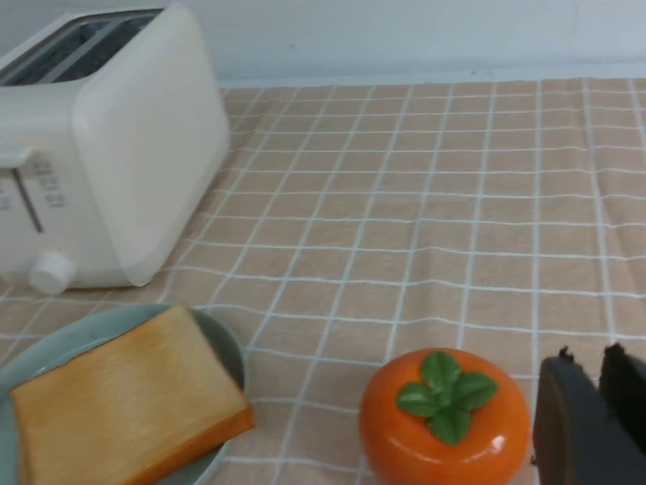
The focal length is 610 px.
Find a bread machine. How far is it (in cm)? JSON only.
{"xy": [79, 149], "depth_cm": 39.7}
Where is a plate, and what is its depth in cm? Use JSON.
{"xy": [75, 329], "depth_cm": 44.0}
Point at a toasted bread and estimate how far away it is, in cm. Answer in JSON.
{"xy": [127, 398], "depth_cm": 36.2}
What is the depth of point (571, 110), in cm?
63.0
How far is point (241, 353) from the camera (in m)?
0.40
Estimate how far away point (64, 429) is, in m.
0.35
